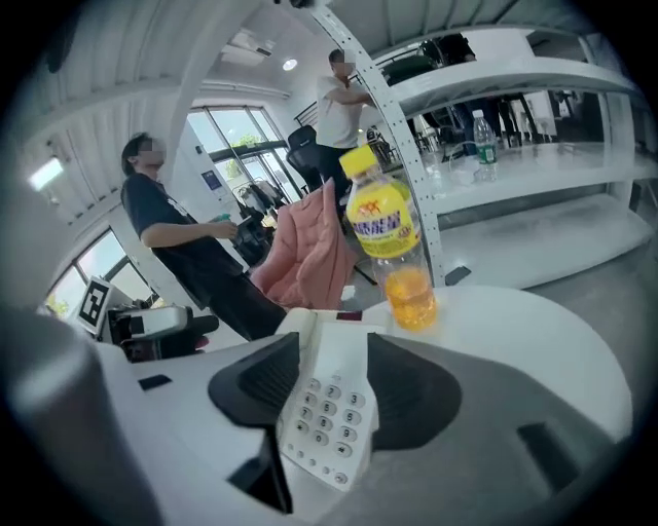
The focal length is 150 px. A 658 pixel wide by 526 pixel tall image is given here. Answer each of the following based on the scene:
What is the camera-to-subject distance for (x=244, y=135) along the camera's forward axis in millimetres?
3749

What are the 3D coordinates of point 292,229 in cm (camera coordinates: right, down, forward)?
(-32.3, -25.0, 127.3)

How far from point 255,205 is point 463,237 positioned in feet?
12.723

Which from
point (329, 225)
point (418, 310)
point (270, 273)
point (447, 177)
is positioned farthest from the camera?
point (270, 273)

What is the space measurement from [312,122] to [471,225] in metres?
7.404

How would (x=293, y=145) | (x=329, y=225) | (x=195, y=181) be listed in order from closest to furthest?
1. (x=329, y=225)
2. (x=293, y=145)
3. (x=195, y=181)

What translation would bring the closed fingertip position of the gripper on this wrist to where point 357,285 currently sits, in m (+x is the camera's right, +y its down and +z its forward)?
(0.241, 0.177, 1.251)

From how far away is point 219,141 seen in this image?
3.068 m

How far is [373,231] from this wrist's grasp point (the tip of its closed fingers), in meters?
0.093

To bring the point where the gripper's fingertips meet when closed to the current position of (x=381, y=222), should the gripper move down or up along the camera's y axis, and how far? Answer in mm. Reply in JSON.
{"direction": "up", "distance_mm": 84}

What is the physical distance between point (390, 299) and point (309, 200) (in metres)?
1.065

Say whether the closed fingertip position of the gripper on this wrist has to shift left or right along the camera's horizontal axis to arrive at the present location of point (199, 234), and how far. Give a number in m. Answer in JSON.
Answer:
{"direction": "left", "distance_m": 0.530}

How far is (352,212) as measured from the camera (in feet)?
0.456

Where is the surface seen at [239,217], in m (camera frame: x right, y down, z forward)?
(-2.083, -0.953, 3.168)

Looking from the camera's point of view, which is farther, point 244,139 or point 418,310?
point 244,139

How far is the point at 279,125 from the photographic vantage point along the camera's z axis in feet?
15.702

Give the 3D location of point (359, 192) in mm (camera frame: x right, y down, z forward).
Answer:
(25, -58, 129)

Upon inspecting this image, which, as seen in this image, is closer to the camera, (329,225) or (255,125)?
(329,225)

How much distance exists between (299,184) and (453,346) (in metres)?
6.216

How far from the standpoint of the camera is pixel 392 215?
120mm

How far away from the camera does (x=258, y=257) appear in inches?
111.42

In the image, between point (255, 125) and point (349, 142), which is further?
point (255, 125)

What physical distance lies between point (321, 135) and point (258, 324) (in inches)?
61.39

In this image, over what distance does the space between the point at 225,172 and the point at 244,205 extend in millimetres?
1234

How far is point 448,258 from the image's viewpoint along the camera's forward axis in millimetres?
819

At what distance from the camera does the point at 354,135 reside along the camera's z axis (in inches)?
45.53

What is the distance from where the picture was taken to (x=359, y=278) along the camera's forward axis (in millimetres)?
1402
